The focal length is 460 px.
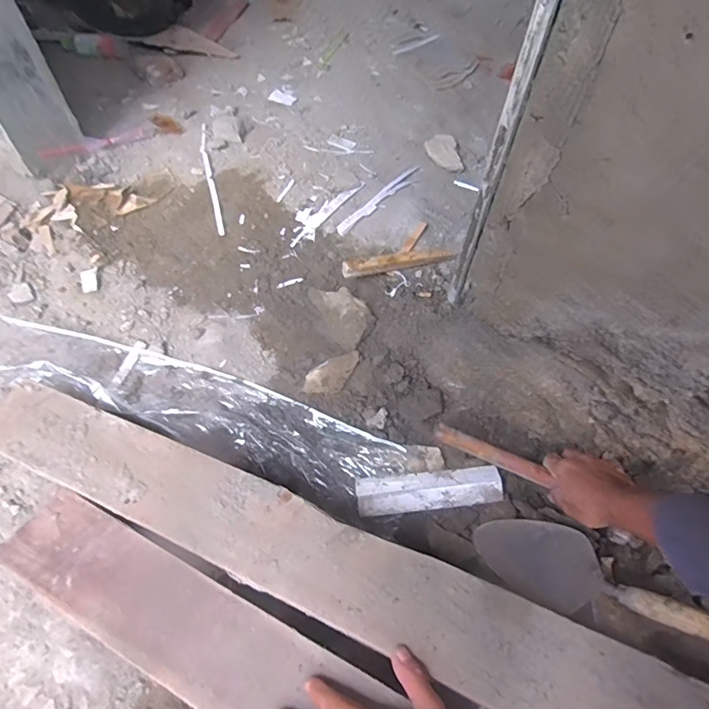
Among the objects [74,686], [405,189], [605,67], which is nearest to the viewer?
[605,67]

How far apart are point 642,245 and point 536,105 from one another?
0.17m

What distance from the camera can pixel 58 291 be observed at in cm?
88.8

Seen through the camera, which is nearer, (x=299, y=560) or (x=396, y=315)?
(x=299, y=560)

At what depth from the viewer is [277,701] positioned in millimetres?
475

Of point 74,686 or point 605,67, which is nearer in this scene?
point 605,67

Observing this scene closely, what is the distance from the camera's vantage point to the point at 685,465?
643 mm

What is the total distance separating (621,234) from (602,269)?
0.157 ft

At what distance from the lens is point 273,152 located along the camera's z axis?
104.6 centimetres

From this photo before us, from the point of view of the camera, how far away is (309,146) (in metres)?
1.08

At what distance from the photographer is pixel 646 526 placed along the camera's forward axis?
0.49m

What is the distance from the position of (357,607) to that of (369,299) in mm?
493

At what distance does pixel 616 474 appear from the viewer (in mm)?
573

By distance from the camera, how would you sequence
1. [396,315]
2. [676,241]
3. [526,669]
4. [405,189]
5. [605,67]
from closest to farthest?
[605,67], [676,241], [526,669], [396,315], [405,189]

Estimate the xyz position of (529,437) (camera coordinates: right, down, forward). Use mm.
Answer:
(278, 133, 733)

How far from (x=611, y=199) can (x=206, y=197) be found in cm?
76.7

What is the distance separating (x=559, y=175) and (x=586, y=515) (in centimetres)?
39.0

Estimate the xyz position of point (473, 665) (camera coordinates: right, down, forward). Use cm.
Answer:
(12.5, 32.5, 48.2)

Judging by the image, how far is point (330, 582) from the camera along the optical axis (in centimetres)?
53.0

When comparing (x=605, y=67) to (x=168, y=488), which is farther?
(x=168, y=488)

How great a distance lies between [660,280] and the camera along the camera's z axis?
45.4cm

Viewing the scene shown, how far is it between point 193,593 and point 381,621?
0.737ft

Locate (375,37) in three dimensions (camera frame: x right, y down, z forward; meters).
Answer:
(0.063, -0.969, 1.408)
